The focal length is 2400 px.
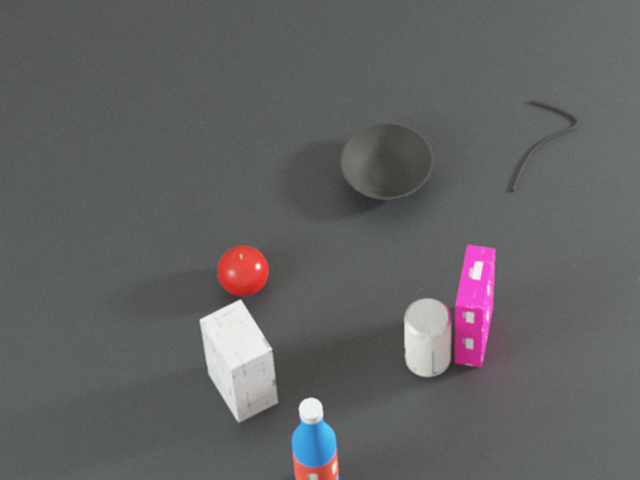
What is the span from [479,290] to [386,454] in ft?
0.901

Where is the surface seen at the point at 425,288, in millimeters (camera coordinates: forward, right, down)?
(3585, 157, 72)

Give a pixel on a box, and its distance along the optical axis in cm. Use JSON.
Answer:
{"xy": [474, 305], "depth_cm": 337.4}

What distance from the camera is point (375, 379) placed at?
3.506 metres

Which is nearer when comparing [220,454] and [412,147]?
[220,454]

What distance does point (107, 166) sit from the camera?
372.5cm

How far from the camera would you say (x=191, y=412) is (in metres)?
3.489

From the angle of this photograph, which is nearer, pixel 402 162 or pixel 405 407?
pixel 405 407

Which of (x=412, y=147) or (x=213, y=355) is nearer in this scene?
(x=213, y=355)

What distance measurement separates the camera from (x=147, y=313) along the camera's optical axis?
3.581m

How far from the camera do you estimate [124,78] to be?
12.512ft

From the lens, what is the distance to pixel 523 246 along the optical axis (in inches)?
142.41

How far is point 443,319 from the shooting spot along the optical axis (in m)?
3.414

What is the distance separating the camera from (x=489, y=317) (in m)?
3.529

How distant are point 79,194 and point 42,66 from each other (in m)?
0.256

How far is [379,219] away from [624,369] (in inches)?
17.47

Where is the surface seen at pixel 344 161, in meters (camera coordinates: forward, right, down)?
(3.670, 0.037, -0.120)

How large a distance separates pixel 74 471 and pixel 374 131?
0.710m
